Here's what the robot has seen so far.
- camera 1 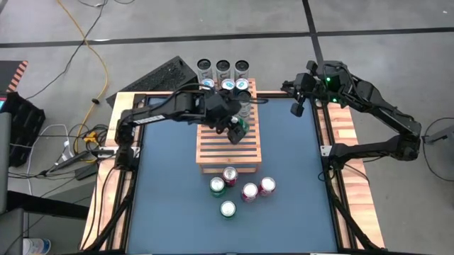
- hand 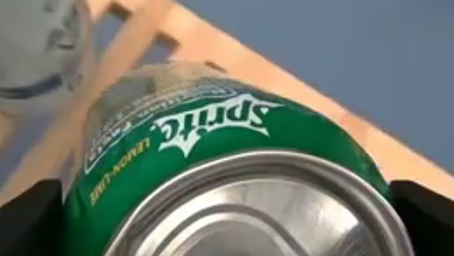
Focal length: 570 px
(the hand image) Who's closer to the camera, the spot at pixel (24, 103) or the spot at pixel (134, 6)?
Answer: spot at pixel (24, 103)
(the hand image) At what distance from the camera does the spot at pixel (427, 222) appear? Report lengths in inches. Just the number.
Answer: 3.7
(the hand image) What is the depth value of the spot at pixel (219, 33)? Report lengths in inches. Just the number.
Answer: 11.4
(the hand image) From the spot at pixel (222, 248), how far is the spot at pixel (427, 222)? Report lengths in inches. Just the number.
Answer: 1.3
